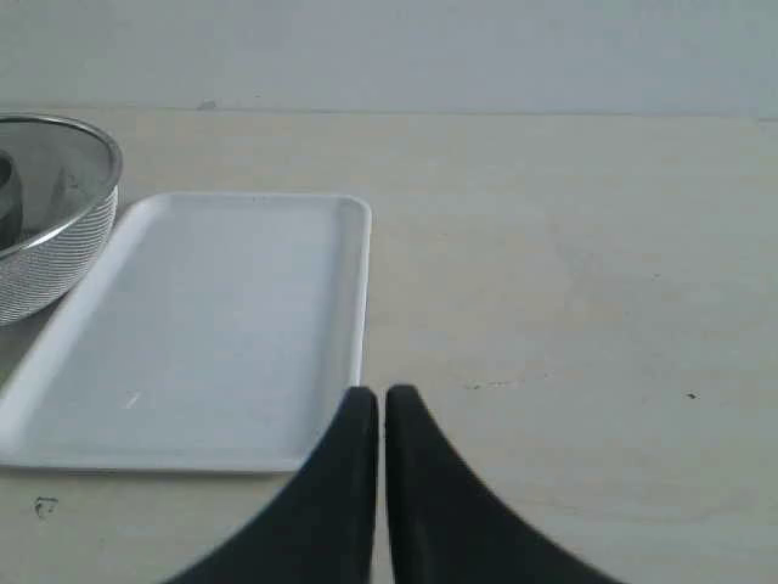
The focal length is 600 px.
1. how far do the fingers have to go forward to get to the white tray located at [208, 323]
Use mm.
245 mm
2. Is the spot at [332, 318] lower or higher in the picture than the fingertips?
Higher
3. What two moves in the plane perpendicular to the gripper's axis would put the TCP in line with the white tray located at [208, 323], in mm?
Left by 110 mm and down by 95 mm
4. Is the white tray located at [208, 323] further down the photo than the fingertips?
No
